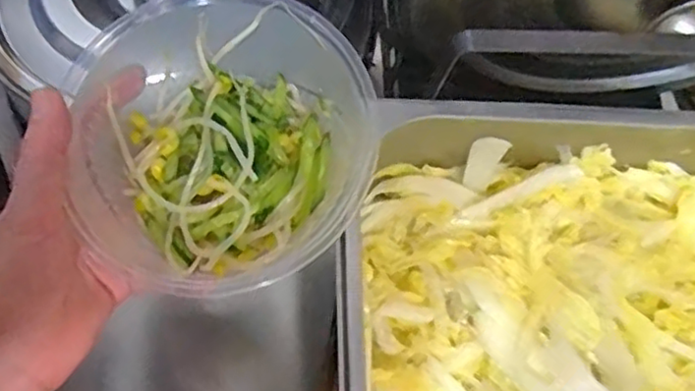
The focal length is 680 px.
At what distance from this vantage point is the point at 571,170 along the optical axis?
453mm

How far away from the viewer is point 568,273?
45.4 cm

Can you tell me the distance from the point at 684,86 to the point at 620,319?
180mm

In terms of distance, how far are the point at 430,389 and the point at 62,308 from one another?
9.16 inches

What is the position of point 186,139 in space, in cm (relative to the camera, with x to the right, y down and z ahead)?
(-8.4, -2.9, 34.5)

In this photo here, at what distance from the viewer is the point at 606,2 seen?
1.340 ft

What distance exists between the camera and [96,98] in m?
0.317

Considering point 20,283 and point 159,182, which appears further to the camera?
point 159,182

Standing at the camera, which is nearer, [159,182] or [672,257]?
[159,182]

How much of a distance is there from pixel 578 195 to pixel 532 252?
0.057 meters

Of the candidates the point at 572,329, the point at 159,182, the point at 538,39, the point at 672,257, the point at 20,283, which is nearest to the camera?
the point at 20,283

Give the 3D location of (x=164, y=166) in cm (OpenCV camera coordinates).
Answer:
(-9.3, -1.5, 33.9)

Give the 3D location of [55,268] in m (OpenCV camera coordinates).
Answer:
(-0.123, 0.031, 0.277)

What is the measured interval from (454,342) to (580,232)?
0.376 ft

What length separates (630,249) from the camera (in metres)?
0.474

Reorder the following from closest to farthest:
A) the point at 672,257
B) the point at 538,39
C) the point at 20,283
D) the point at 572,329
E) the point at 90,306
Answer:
1. the point at 20,283
2. the point at 90,306
3. the point at 538,39
4. the point at 572,329
5. the point at 672,257

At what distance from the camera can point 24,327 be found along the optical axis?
273mm

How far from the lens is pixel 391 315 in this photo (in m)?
0.444

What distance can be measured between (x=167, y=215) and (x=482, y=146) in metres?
0.210

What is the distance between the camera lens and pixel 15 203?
268 mm

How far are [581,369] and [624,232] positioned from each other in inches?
4.49

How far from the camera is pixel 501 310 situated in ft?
1.426

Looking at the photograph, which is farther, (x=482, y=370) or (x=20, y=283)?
(x=482, y=370)
